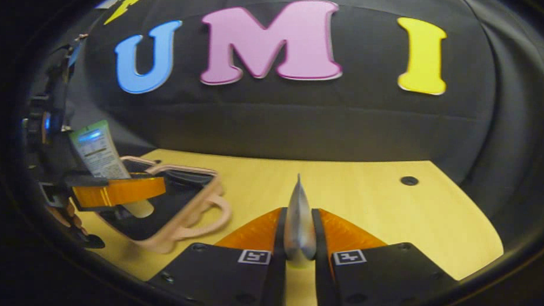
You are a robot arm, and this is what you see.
(1) What distance is the pale wooden table near (x=368, y=199) from the camera at, in centimeters? Roughly is fine.
Solution: 36
(2) How far does the camera sit from point (x=218, y=163), in centimeters? Roughly is fine.
Solution: 59
(3) Which of point (x=400, y=220) and point (x=244, y=230) is the camera farther from?
Solution: point (x=400, y=220)
